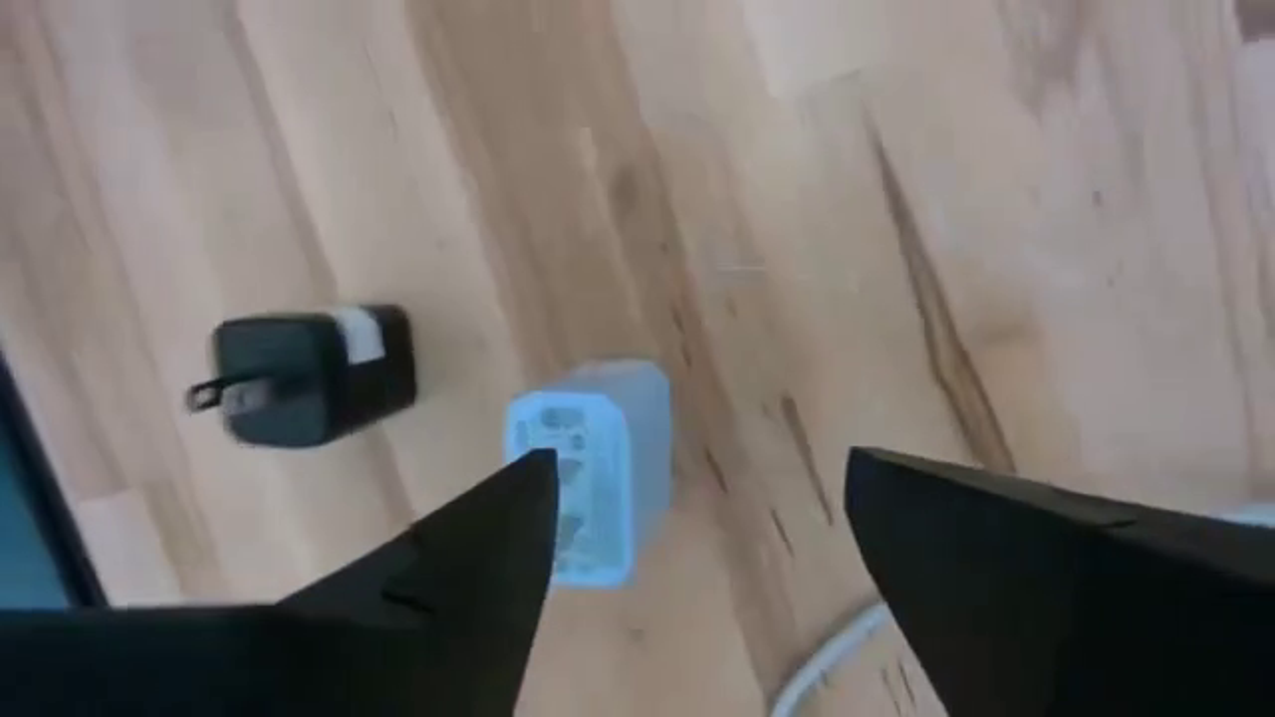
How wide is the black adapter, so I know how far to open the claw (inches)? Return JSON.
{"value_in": 1.2}
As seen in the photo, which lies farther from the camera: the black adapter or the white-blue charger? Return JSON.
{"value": "black adapter"}
